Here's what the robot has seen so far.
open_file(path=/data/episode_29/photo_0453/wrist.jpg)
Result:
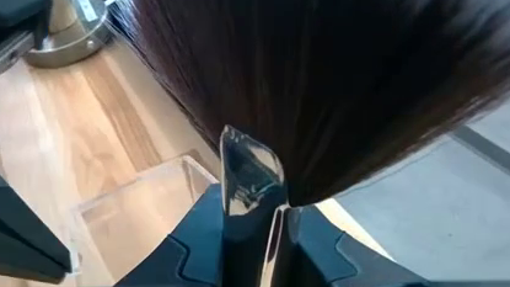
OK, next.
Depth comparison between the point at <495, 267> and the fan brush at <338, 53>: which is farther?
the point at <495, 267>
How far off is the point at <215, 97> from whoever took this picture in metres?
0.072m
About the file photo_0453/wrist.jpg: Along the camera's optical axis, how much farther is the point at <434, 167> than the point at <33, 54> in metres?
1.052m
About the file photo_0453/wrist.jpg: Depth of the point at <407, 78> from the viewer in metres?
0.066m
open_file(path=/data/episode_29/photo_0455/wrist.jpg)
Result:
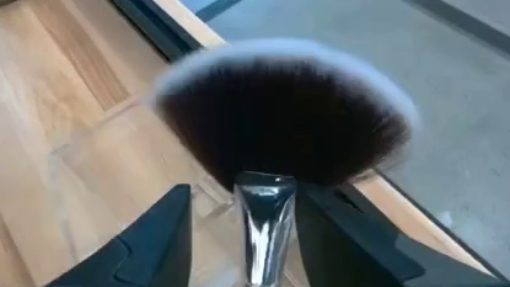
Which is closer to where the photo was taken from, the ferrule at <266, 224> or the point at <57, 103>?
the ferrule at <266, 224>
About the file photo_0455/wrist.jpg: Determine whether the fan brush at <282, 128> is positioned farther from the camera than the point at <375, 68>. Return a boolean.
false
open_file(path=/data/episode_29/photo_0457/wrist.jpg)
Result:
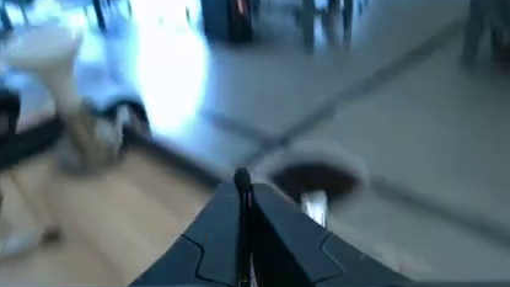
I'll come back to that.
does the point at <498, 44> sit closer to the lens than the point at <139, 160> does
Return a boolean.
false
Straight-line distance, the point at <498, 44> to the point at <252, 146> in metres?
2.096m
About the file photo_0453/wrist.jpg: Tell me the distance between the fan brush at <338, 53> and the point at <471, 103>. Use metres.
0.023m
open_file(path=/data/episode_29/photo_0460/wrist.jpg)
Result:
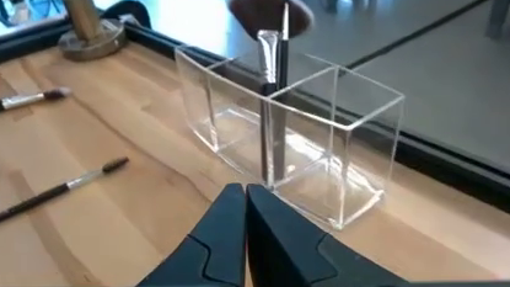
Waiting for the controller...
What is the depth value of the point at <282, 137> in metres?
0.279m
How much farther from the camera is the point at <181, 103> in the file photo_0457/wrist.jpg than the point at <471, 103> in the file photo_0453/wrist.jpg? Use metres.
2.563m
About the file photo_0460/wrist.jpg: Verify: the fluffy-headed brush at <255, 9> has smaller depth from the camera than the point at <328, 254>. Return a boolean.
false
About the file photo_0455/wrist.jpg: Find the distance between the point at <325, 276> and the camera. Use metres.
0.088m
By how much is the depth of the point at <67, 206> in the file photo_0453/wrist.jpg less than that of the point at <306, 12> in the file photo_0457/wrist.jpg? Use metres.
3.021m
